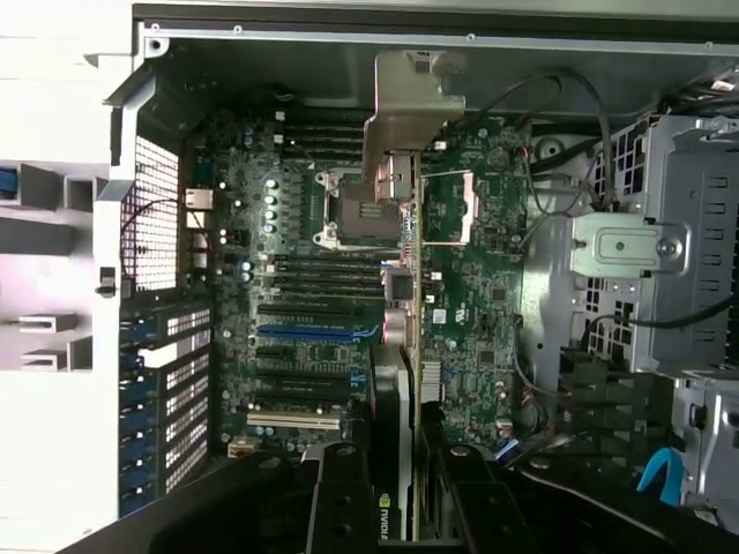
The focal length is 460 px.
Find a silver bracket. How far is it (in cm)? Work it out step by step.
Position in the image: (614, 245)
Edge pixels: (573, 244), (685, 248)
Span in the image = √((685 − 573)² + (248 − 244)²) = 112 px
Physical span ≈ 8.5 cm
Depth = focal length × physical span ÷ span in the image = 460 × 8.5 ÷ 112 = 34.9 cm
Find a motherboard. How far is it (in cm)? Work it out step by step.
Position in the image: (308, 277)
Edge pixels: (205, 280), (519, 288)
Span in the image = √((519 − 205)² + (288 − 280)²) = 314 px
Physical span ≈ 29.3 cm
Depth = focal length × physical span ÷ span in the image = 460 × 29.3 ÷ 314 = 42.9 cm
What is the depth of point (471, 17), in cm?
26.5
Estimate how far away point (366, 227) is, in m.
0.420
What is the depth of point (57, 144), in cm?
44.6
